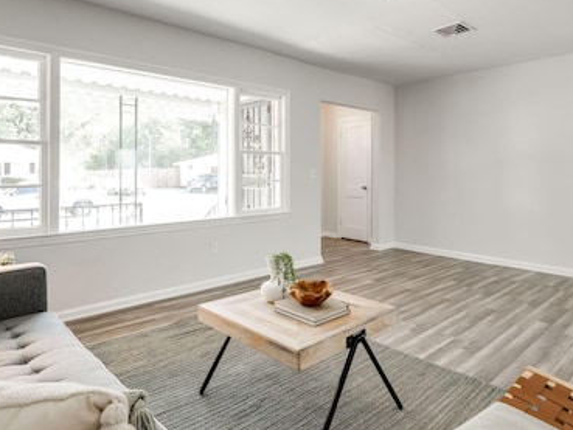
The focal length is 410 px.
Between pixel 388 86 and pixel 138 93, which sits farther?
pixel 388 86

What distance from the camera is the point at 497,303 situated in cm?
364

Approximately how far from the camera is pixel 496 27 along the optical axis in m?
3.50

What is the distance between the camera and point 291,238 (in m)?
5.06

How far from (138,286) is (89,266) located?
469mm

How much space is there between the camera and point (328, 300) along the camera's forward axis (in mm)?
2174

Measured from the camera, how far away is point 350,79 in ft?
18.1

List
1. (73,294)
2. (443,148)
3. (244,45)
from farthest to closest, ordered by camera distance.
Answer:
1. (443,148)
2. (244,45)
3. (73,294)

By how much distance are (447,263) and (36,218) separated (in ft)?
14.8

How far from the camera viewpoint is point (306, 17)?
349 centimetres

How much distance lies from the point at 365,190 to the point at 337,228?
103cm

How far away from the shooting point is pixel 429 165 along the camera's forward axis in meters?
5.80

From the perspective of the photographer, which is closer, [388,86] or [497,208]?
[497,208]

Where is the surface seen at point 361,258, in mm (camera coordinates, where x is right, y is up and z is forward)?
(1068, -580, 5681)

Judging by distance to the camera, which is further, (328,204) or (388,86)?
(328,204)

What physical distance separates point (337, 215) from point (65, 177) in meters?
4.74

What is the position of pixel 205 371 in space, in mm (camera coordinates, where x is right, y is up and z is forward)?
(-459, -914, 2607)

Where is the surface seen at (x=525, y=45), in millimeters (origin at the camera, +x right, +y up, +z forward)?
(2608, 1843, 3997)

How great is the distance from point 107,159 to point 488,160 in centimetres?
448

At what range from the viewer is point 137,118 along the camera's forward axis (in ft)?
13.2

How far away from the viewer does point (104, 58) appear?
354cm

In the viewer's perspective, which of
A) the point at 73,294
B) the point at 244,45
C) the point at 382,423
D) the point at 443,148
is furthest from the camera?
the point at 443,148

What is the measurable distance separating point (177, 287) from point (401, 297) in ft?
7.06
